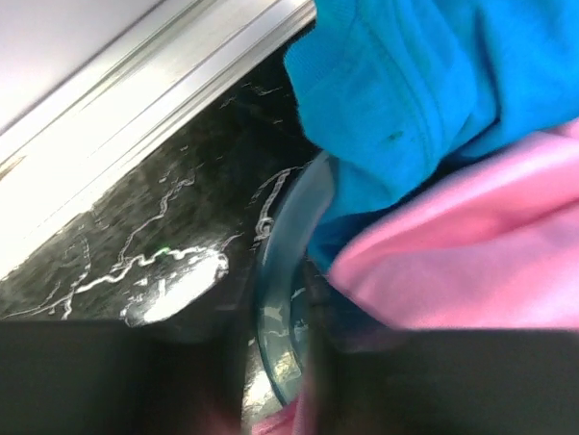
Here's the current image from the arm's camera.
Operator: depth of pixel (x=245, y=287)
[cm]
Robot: 11.1 centimetres.
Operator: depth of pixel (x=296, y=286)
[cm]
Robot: 13.8 centimetres.
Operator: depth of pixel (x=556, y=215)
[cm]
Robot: 16.0 centimetres.
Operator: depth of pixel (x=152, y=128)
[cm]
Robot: 18.1 centimetres.
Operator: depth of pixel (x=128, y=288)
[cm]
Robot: 19.6 centimetres.
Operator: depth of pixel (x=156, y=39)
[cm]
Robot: 17.2 centimetres.
